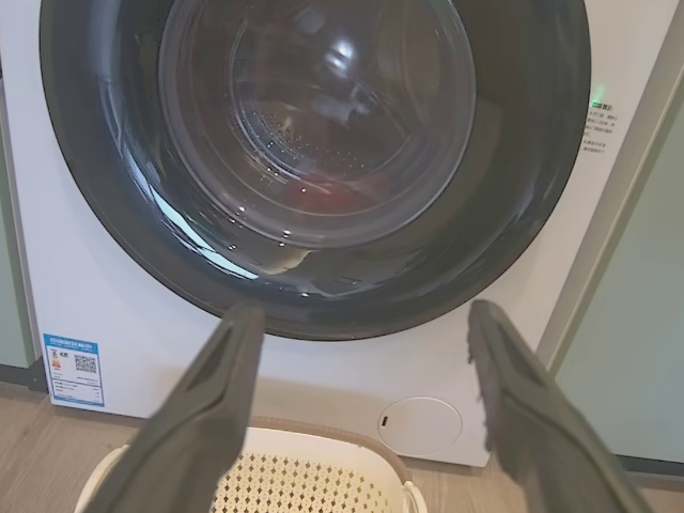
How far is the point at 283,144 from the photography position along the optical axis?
1.847 feet

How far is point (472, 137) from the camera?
50.1 centimetres

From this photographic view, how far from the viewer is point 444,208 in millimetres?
532

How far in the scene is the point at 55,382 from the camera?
72.4cm

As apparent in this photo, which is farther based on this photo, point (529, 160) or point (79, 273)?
point (79, 273)

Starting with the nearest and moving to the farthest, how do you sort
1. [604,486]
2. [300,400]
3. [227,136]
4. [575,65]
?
[604,486] < [575,65] < [227,136] < [300,400]

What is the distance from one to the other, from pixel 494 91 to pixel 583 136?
4.20 inches

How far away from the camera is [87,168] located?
53.6 cm

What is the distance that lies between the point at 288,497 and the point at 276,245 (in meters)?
0.30

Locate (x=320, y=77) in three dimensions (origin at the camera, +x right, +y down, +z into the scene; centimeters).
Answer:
(-2.1, -17.8, 52.4)

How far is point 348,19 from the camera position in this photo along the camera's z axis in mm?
491

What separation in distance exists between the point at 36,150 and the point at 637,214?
637 millimetres

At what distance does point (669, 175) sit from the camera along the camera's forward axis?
0.52 m

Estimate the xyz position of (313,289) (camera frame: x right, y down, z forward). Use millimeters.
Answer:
(-30, 35, 580)

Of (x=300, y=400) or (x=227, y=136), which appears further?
(x=300, y=400)

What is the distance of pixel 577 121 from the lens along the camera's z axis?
461 mm

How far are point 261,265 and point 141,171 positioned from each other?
0.15 m

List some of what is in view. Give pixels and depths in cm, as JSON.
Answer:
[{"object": "washing machine door", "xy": [313, 88], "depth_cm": 52.9}, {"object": "clothes", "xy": [325, 198], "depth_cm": 57.7}]
